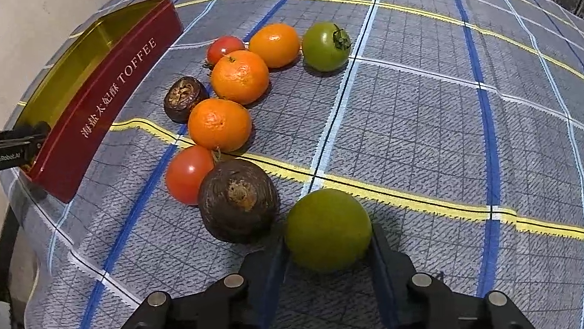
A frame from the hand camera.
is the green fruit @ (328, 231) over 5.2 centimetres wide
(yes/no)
no
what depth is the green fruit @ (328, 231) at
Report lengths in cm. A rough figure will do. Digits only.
10
